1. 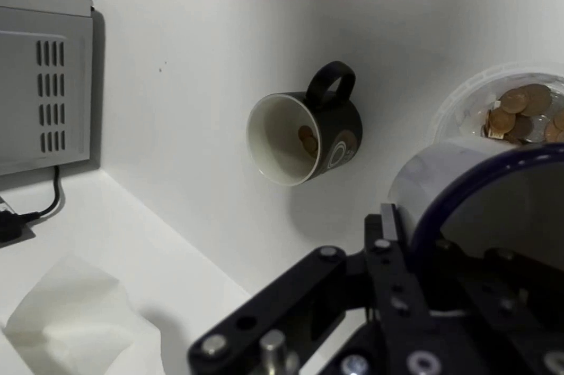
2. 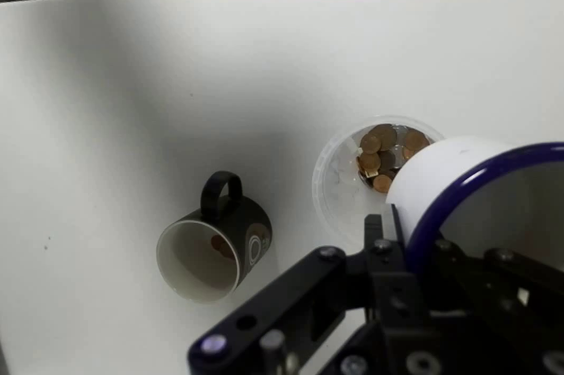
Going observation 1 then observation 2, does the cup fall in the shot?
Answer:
Yes.
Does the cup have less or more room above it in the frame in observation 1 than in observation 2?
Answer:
Less.
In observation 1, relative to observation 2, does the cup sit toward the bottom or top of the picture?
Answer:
Top.
